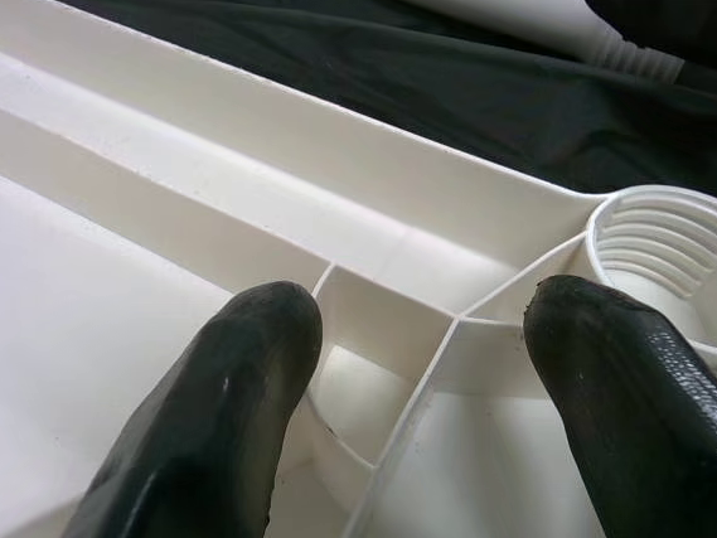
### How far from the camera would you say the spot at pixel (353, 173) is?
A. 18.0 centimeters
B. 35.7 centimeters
A.

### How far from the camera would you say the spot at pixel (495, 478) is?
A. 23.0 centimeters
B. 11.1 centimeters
B.

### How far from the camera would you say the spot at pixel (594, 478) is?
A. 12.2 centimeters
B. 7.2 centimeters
B.

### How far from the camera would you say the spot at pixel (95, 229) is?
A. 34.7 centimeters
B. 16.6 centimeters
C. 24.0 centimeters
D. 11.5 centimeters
B.

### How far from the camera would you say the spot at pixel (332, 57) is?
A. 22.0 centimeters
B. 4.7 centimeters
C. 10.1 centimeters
A.

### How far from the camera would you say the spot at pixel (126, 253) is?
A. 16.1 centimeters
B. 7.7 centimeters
A.

